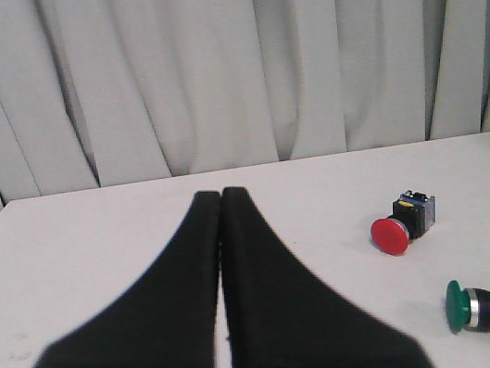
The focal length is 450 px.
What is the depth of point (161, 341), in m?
0.061
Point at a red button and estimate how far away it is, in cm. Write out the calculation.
Location: (389, 233)
Opposite edges: (371, 236), (408, 236)
Size in pixels = 408 − 371 = 37 px
Real size ≈ 3.9 cm
Distance = focal length × real size / size in pixels = 450 × 3.9 / 37 = 47.4 cm
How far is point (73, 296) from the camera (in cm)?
49.8
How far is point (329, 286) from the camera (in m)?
0.076
